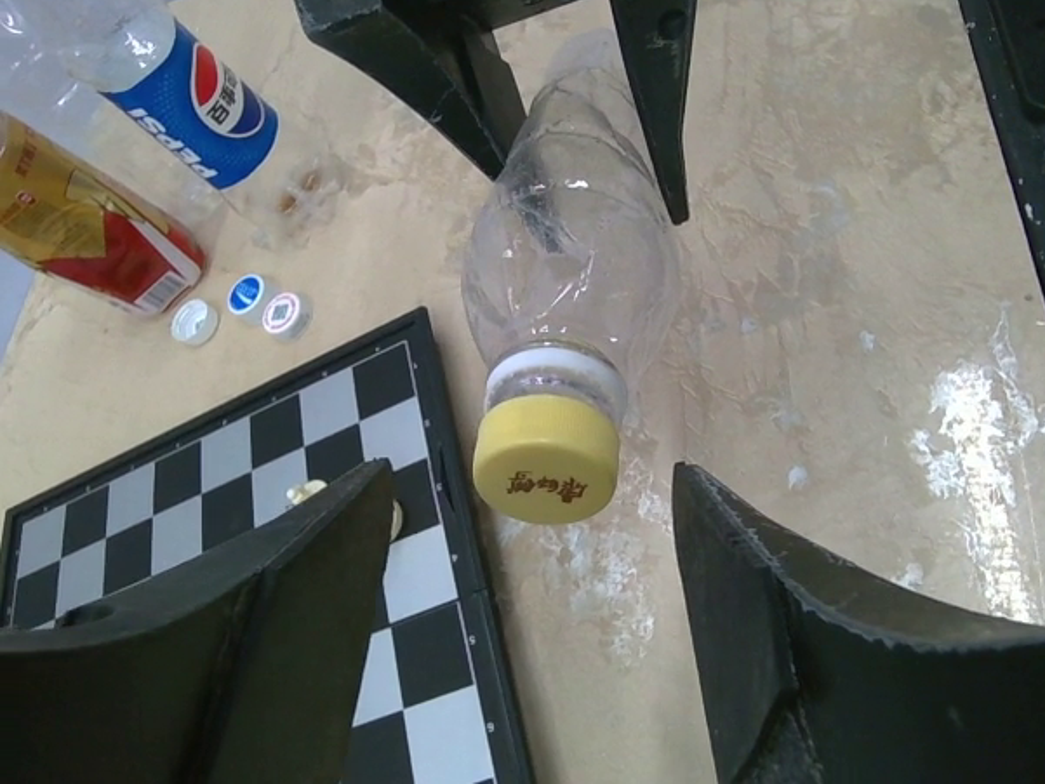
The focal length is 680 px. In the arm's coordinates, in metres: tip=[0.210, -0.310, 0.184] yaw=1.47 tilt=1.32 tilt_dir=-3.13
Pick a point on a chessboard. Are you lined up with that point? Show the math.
Chessboard: pixel (439, 722)
Going straight down, the gripper lands at: (530, 484)
Gap right in the picture ≈ -0.108 m
Gap up in the picture ≈ -0.051 m
Picture right, in the arm's axes = (cos(yaw), sin(yaw)) = (cos(1.47), sin(1.47)) = (0.101, 0.995)
Picture up, in the arm's axes = (-sin(yaw), cos(yaw)) = (-0.995, 0.101)
Move = gap right × picture right + gap up × picture up = -0.108 × (0.101, 0.995) + (-0.051) × (-0.995, 0.101) = (0.040, -0.113) m
Target = tip + move = (0.210, -0.310) + (0.040, -0.113) = (0.250, -0.423) m
Length of the move = √(0.040² + (-0.113)²) = 0.120 m
Lined up (within 0.02 m)? 0.120 ≥ 0.02, so no
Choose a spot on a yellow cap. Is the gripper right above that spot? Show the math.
Yellow cap: pixel (546, 449)
Going straight down, the gripper lands at: (530, 484)
Gap right in the picture ≈ 0.012 m
Gap up in the picture ≈ 0.000 m
Picture right, in the arm's axes = (cos(yaw), sin(yaw)) = (cos(1.47), sin(1.47)) = (0.101, 0.995)
Picture up, in the arm's axes = (-sin(yaw), cos(yaw)) = (-0.995, 0.101)
Move = gap right × picture right + gap up × picture up = 0.012 × (0.101, 0.995) + 0.000 × (-0.995, 0.101) = (0.001, 0.012) m
Target = tip + move = (0.210, -0.310) + (0.001, 0.012) = (0.211, -0.298) m
Length of the move = √(0.001² + 0.012²) = 0.012 m
Lined up (within 0.02 m)? 0.012 < 0.02, so yes
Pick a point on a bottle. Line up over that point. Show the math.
Bottle: pixel (569, 289)
Going straight down, the gripper lands at: (530, 484)
Gap right in the picture ≈ 0.014 m
Gap up in the picture ≈ 0.041 m
Picture right, in the arm's axes = (cos(yaw), sin(yaw)) = (cos(1.47), sin(1.47)) = (0.101, 0.995)
Picture up, in the arm's axes = (-sin(yaw), cos(yaw)) = (-0.995, 0.101)
Move = gap right × picture right + gap up × picture up = 0.014 × (0.101, 0.995) + 0.041 × (-0.995, 0.101) = (-0.039, 0.018) m
Target = tip + move = (0.210, -0.310) + (-0.039, 0.018) = (0.171, -0.292) m
Length of the move = √((-0.039)² + 0.018²) = 0.043 m
Already lined up (within 0.02 m)? 0.043 ≥ 0.02, so no
